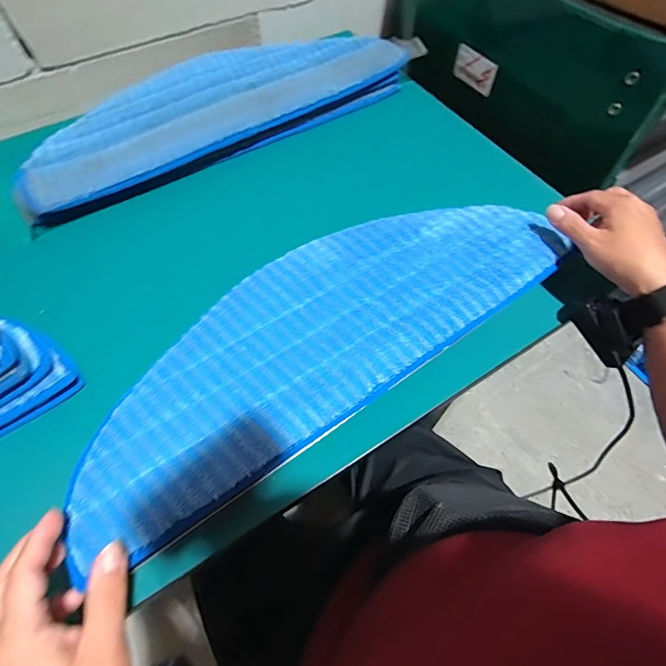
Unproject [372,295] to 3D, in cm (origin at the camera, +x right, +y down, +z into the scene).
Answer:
(3.7, -3.5, 39.1)

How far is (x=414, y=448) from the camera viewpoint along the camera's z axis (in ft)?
1.932

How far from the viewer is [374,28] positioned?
732 mm

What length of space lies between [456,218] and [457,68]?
0.359m

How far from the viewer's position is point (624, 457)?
106.2 cm

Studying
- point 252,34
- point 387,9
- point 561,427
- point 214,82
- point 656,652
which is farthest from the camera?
point 561,427

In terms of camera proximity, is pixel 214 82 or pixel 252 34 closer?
pixel 214 82

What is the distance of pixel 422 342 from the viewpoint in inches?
14.48

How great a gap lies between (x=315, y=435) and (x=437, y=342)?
0.440 ft

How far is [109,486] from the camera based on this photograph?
306 millimetres

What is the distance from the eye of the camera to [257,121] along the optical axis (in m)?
0.528

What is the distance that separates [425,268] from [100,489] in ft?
1.073

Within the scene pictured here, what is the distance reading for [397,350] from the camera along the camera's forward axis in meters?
0.363

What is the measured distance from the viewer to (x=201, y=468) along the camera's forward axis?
31.4cm

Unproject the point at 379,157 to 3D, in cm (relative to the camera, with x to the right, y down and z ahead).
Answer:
(7.1, -26.6, 64.3)

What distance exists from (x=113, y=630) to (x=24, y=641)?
4.2cm

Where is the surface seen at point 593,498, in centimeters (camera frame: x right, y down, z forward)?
(64.7, 41.0, 105.0)

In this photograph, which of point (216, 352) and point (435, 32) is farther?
point (435, 32)

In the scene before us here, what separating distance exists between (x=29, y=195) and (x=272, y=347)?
1.088ft

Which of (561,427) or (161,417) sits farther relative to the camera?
(561,427)

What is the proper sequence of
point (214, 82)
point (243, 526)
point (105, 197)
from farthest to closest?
point (214, 82) → point (105, 197) → point (243, 526)

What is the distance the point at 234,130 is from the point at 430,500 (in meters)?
0.478

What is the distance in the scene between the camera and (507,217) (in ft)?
1.442
